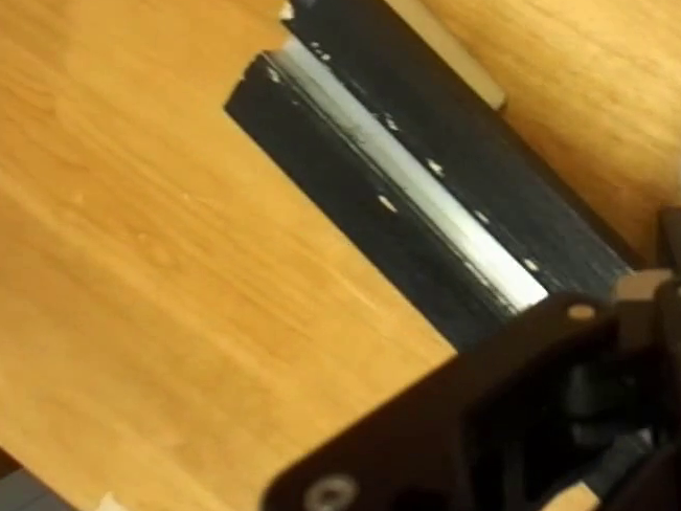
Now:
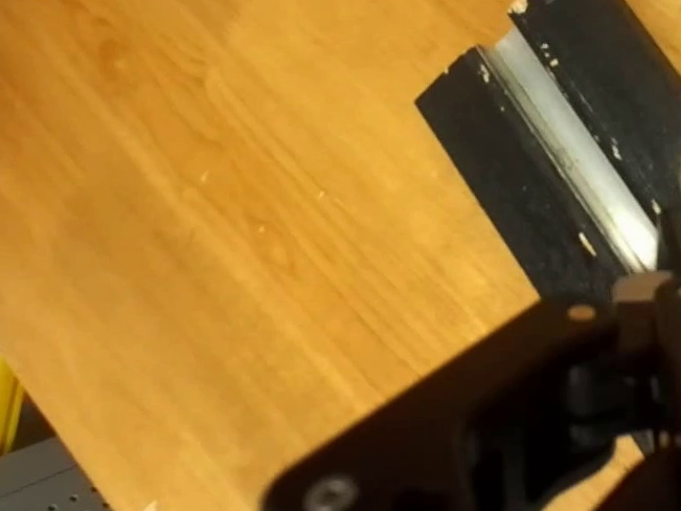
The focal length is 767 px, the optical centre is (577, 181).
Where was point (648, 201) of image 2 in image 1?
[424, 160]
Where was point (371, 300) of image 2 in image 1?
[251, 279]
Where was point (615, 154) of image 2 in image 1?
[391, 126]
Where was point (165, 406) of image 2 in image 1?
[97, 407]
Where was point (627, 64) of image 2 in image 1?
[384, 49]
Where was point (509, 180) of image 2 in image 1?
[315, 161]
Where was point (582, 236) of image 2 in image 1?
[381, 197]
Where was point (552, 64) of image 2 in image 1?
[326, 59]
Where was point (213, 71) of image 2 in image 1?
[61, 101]
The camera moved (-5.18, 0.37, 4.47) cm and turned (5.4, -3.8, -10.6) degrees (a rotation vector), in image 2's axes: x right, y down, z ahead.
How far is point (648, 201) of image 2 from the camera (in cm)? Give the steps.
Same point in image 1: (424, 160)
Lens distortion: small
Without the rotation = (424, 160) rotated by (-5.4, 3.8, 10.6) degrees = (476, 209)
Shift in x = 476 - 648 = -172 px
Pixels from centre = 476 - 577 = -101 px
Depth = (focal length × move right - pixels from centre × move ahead) / shift = (767 × (-5.18) - (-101) × 4.47) / (-172) = (-3973.06 - (-451.47)) / (-172) = -3521.59 / (-172) = 20.5 cm
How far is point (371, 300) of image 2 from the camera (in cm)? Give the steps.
Same point in image 1: (251, 279)
Lens distortion: small
Without the rotation = (251, 279) rotated by (-5.4, 3.8, 10.6) degrees = (287, 293)
Shift in x = 287 - 371 = -84 px
Pixels from centre = 287 - 577 = -290 px
Depth = (focal length × move right - pixels from centre × move ahead) / shift = (767 × (-5.18) - (-290) × 4.47) / (-84) = (-3973.06 - (-1296.3)) / (-84) = -2676.76 / (-84) = 31.9 cm
